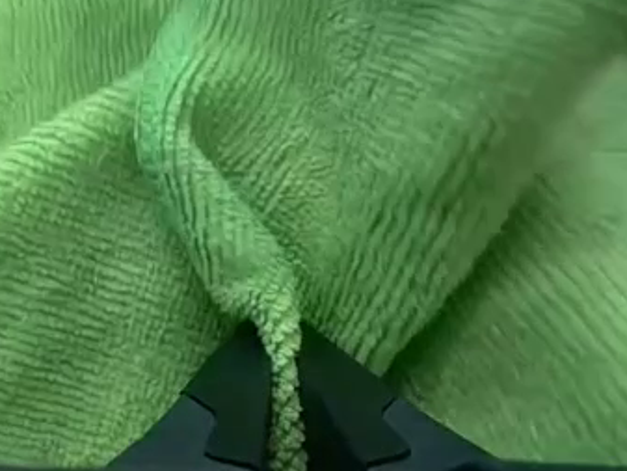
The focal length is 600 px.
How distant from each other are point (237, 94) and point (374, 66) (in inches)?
0.88

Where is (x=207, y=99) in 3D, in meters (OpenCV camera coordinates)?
(-0.017, -0.022, 0.095)

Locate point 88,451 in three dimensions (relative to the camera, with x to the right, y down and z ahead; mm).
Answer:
(-39, 37, 99)

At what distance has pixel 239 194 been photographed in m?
0.097

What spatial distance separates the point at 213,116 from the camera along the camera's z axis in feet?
0.314

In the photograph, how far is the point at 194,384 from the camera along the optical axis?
0.075m

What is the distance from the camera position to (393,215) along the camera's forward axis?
3.83 inches

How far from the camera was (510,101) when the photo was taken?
9.5cm

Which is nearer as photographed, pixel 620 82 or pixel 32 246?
pixel 32 246

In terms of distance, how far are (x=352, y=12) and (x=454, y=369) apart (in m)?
0.060

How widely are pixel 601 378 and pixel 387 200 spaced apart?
0.041 meters

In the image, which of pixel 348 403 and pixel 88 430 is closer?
pixel 348 403

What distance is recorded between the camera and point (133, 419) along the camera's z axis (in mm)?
99

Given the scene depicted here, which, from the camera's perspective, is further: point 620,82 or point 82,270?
point 620,82

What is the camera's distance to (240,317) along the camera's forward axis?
0.095 metres

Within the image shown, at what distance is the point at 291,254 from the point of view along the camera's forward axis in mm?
98

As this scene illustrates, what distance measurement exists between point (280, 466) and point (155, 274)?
0.038 m
